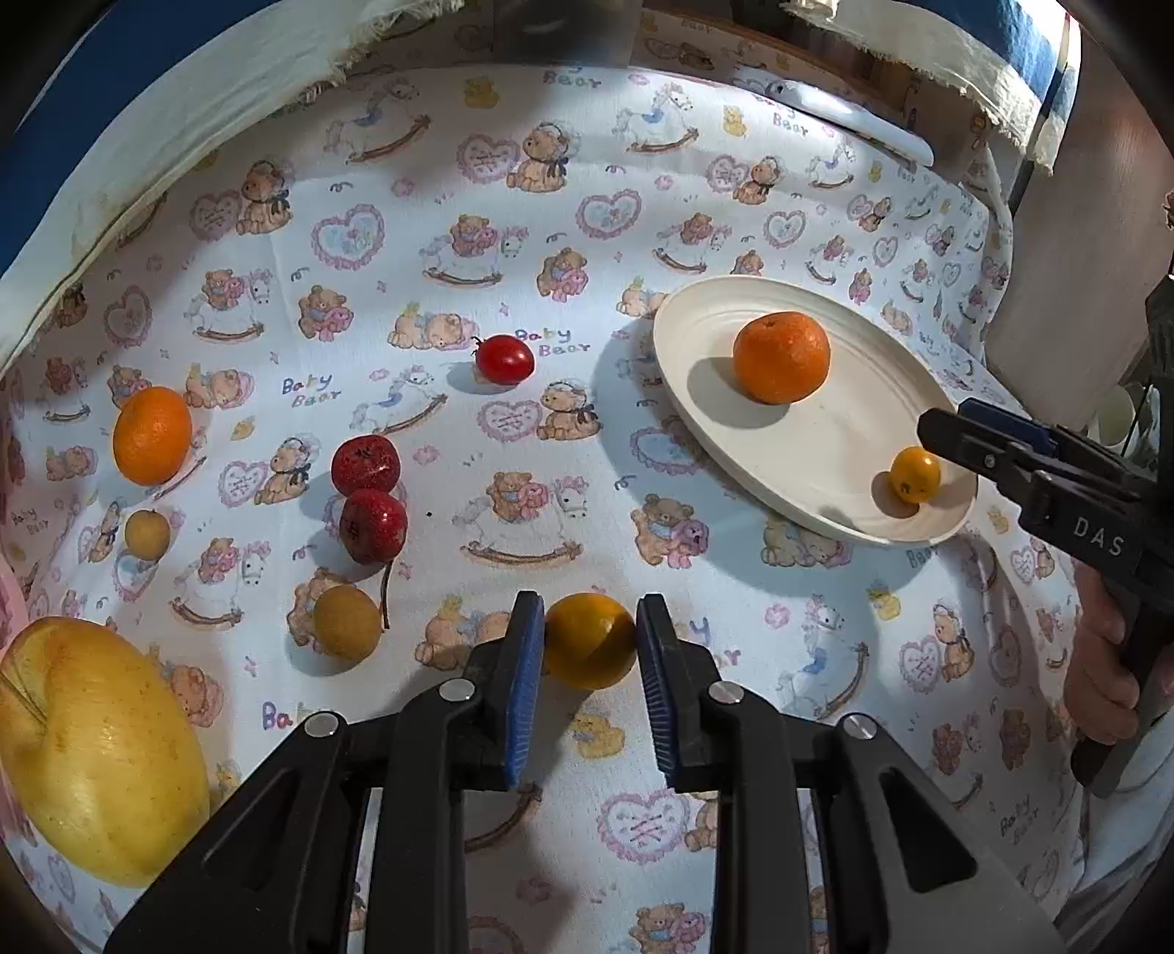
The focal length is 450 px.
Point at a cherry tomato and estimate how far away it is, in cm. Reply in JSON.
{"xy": [503, 359], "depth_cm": 19.6}
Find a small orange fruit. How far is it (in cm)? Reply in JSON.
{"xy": [780, 352], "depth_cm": 18.2}
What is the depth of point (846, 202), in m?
0.231
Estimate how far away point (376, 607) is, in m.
0.132
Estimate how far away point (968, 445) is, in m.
0.126
